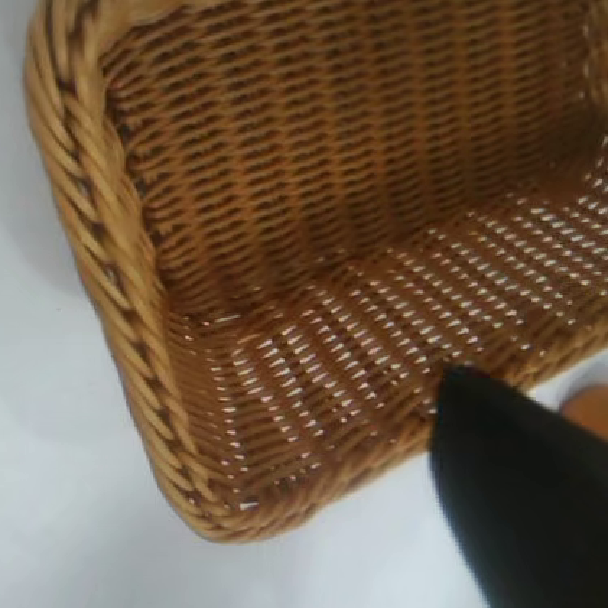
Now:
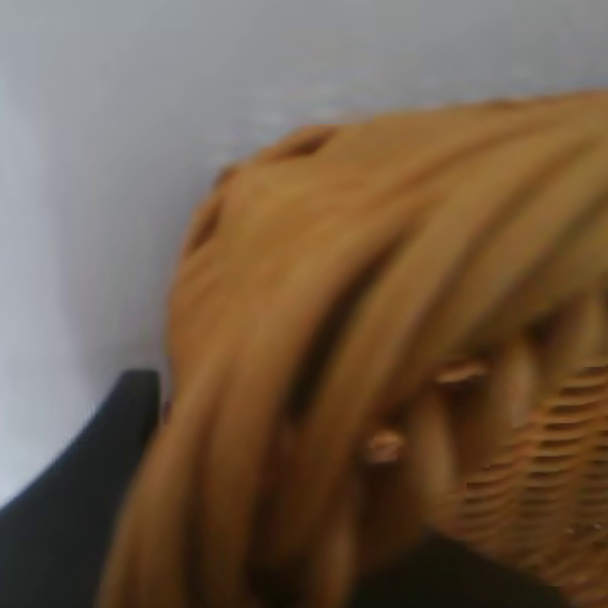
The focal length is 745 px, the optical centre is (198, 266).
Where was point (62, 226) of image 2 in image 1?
hidden
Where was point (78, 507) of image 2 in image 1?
on the gripper
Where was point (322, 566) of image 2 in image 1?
on the gripper
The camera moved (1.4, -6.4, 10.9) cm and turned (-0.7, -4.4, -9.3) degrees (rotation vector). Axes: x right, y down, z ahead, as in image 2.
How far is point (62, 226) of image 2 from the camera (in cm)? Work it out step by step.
Match in image 1: hidden, so can't triangulate
Estimated depth: about 14.9 cm
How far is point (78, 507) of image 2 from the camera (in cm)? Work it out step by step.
Match in image 1: it moves with the camera, so can't triangulate
Estimated depth: about 7.7 cm
